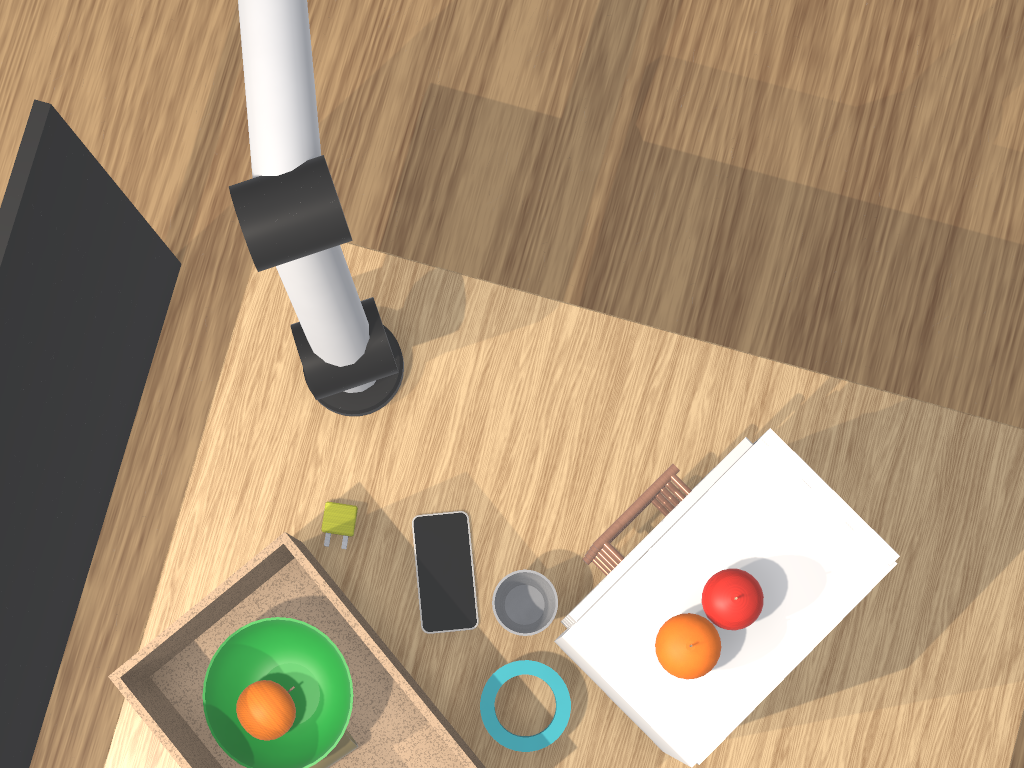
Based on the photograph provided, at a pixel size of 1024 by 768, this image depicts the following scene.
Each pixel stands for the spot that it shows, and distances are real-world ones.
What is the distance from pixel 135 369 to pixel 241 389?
650 mm

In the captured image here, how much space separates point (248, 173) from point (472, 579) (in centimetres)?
105.1

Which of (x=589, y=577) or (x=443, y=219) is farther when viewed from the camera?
(x=443, y=219)

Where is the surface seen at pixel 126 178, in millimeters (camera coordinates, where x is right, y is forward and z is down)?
(-615, 3601, -328)

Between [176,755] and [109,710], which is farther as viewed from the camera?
[109,710]

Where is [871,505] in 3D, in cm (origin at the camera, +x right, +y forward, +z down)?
(45.1, 282.9, 15.2)

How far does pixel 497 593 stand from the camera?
272.9cm

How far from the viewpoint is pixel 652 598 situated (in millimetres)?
2373

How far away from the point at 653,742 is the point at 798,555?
1.659 feet

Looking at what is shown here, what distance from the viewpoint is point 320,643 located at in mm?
2721

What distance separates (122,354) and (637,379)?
876 millimetres

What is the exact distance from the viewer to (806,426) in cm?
284.1

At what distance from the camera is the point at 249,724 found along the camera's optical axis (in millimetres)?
2682

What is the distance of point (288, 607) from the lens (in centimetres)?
280.9

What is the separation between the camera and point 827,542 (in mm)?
2381

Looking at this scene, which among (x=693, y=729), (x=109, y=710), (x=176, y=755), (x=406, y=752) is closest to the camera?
(x=693, y=729)

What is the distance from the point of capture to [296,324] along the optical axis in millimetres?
2659
